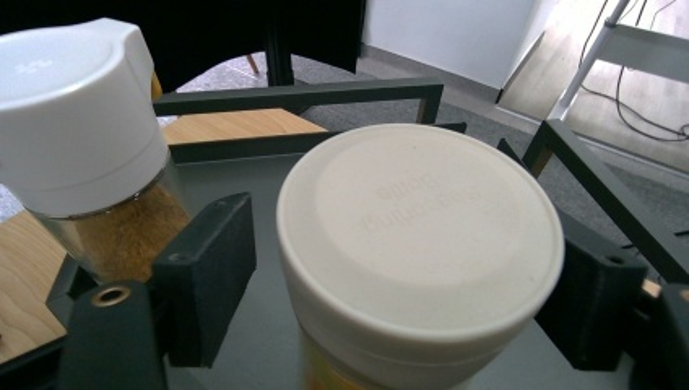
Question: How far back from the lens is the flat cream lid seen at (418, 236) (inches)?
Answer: 2.2 inches

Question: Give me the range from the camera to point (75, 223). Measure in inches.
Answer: 5.3 inches

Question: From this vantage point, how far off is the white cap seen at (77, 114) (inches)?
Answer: 4.4 inches

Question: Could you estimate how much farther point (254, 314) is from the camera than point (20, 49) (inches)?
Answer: 2.5 inches

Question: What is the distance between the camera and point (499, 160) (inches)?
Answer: 2.7 inches

